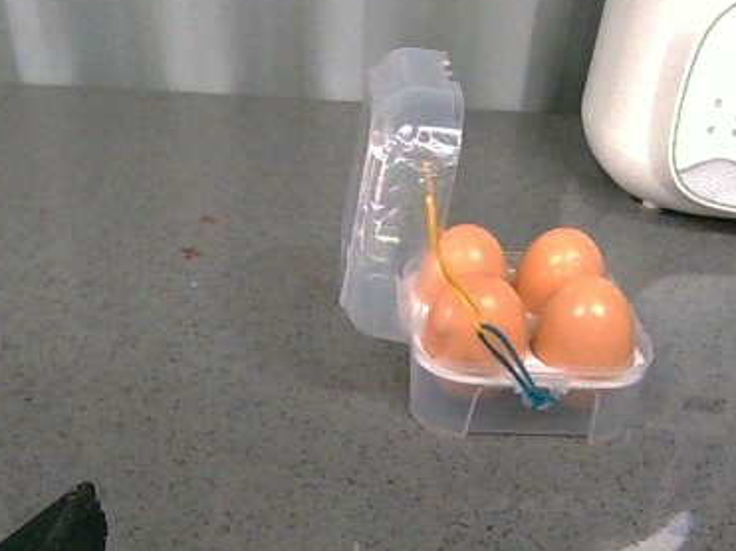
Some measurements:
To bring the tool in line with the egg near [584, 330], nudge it right.
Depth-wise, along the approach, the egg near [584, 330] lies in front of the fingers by 197 mm.
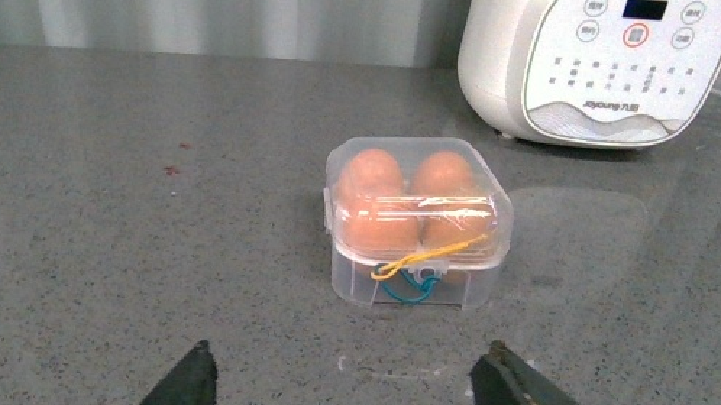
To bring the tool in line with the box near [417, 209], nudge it right.
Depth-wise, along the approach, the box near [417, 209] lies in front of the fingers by 197 mm.
